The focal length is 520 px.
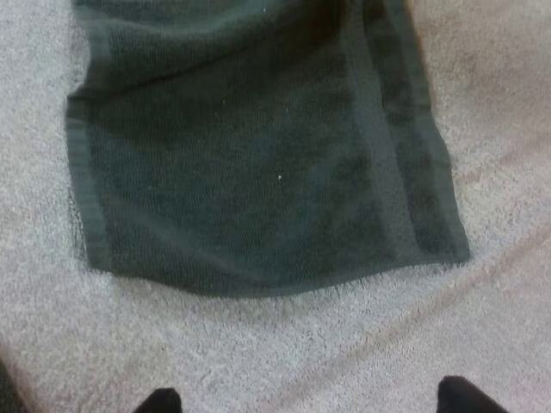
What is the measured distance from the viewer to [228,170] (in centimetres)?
37.0

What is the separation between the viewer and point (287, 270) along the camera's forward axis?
35.7 cm

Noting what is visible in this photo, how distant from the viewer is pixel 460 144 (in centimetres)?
42.5

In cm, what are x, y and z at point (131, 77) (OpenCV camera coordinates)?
(-10.7, -9.6, 36.5)

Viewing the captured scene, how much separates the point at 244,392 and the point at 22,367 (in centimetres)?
12.8

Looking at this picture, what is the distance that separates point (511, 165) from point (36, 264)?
0.36 metres

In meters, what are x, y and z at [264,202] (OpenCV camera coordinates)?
(-0.015, -0.009, 0.370)

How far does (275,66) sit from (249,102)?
1.55 inches

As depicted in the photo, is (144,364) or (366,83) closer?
(144,364)

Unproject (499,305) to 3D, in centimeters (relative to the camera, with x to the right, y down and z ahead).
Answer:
(16.2, 6.8, 40.0)

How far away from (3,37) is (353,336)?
0.32 meters

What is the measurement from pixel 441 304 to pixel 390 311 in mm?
42

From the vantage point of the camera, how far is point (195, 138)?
0.37 meters

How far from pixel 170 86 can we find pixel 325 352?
0.700ft

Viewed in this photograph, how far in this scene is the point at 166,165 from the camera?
36.1 cm

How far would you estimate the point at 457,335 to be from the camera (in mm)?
381

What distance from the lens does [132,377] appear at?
306 mm

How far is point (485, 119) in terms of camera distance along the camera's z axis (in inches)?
17.31

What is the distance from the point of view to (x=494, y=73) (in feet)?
1.50
